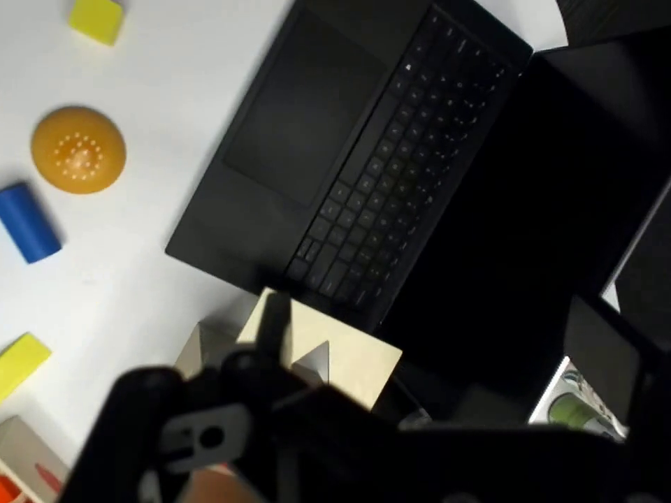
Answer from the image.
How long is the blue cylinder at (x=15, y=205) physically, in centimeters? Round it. ~6 centimeters
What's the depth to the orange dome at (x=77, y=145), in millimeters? ~413 millimeters
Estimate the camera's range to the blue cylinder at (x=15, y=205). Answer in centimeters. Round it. ~40 centimeters
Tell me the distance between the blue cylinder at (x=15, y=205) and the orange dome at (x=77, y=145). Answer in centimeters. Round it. ~7 centimeters
